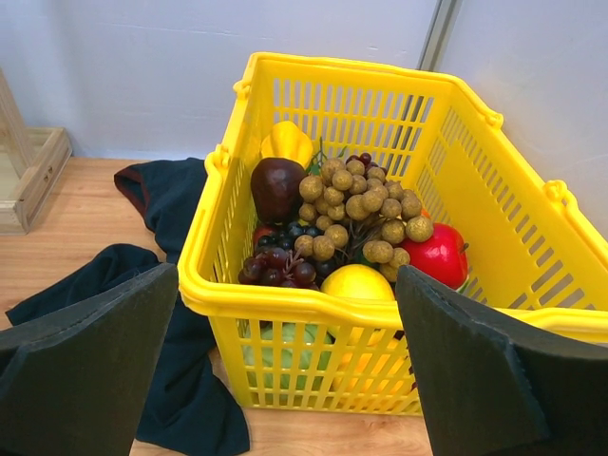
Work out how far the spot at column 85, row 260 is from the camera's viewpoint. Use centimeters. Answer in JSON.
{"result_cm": 52}
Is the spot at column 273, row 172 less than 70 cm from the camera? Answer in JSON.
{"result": true}
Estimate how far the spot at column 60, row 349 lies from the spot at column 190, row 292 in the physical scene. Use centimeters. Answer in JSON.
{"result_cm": 14}
